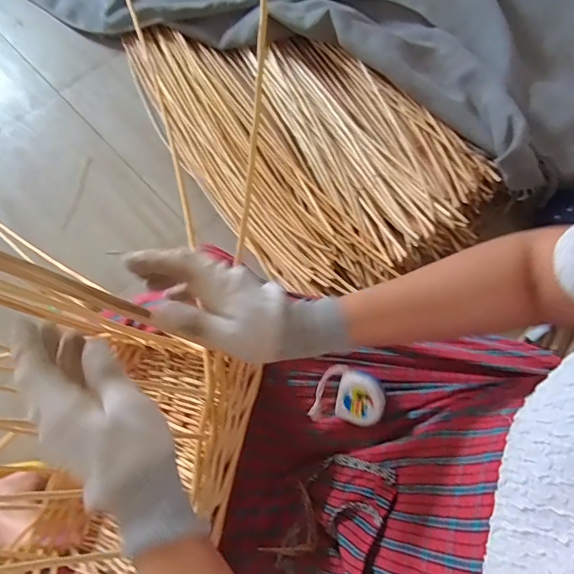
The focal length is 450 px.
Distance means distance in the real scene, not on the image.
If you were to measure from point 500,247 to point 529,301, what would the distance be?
53mm

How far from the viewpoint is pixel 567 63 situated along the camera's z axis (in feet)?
3.347

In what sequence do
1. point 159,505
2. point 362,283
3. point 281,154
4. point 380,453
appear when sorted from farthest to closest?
point 281,154
point 362,283
point 380,453
point 159,505

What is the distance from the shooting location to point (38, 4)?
1290 millimetres

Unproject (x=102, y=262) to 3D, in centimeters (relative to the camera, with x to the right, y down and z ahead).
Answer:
(-41.5, -5.7, 100.7)

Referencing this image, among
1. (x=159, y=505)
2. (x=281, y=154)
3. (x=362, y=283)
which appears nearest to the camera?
(x=159, y=505)

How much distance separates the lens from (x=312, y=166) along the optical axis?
1037mm

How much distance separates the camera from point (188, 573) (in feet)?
0.957

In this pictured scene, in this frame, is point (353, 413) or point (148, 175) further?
point (148, 175)

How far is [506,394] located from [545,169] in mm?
631

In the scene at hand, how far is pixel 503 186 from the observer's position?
2.944 feet

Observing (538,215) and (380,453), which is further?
(538,215)

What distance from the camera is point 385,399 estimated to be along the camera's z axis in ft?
1.563

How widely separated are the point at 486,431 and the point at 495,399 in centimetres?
5.4

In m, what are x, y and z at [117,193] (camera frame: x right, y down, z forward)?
(-0.393, -0.219, 1.034)

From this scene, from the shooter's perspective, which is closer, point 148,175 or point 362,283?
point 362,283

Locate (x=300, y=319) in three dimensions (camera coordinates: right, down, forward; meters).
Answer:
(0.011, 0.028, 0.385)

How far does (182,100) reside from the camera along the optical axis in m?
1.096

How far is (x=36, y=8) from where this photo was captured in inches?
49.66

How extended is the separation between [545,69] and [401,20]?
0.361 m

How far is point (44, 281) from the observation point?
37.8 centimetres

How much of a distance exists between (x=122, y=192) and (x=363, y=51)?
25.03 inches

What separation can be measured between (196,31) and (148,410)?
1.157 m
